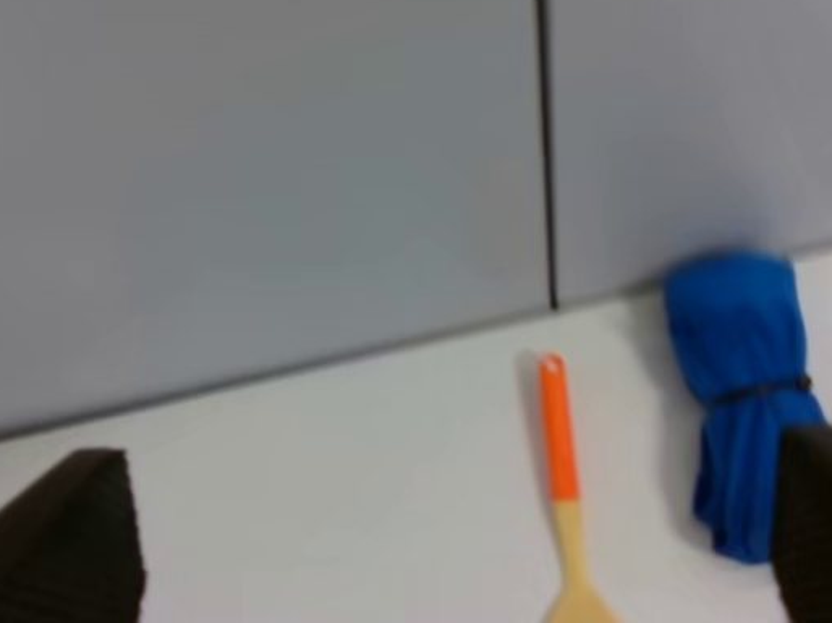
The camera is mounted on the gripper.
For alignment with the spoon at <559, 447>, the direction of travel is right.
Ignoring sideways offset, the spoon at <559, 447> is ahead of the fingertips along the gripper's axis by 12.8 in.
